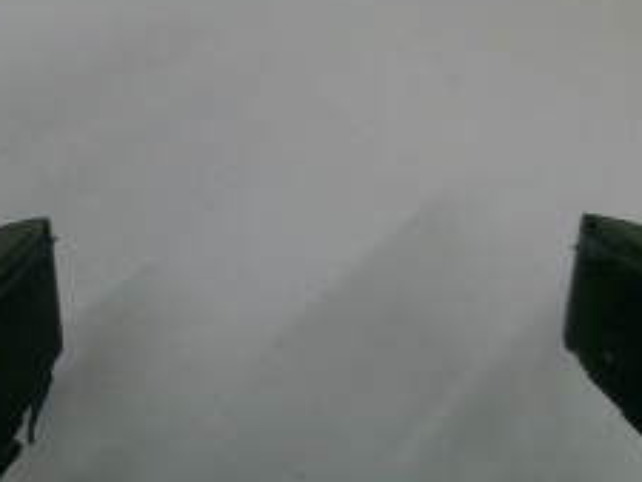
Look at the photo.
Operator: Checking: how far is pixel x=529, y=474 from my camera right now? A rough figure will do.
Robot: Relative to the camera, pixel x=529, y=474 sits at a depth of 0.12 m.
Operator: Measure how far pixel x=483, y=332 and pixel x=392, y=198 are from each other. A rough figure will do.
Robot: A straight line from pixel x=483, y=332 to pixel x=392, y=198 would be 0.03 m long.
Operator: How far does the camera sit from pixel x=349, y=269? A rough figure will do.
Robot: Judging by eye, pixel x=349, y=269 is 0.13 m from the camera.
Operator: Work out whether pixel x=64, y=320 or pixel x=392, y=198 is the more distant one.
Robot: Of the two, pixel x=64, y=320 and pixel x=392, y=198, the farther is pixel x=392, y=198.
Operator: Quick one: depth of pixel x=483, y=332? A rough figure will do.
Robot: The image puts pixel x=483, y=332 at a depth of 0.13 m.
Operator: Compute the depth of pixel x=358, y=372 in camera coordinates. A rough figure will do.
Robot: The estimated depth of pixel x=358, y=372 from the camera is 0.12 m.
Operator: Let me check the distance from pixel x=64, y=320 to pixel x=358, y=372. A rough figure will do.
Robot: Measured in 3D, the distance from pixel x=64, y=320 to pixel x=358, y=372 is 0.06 m.
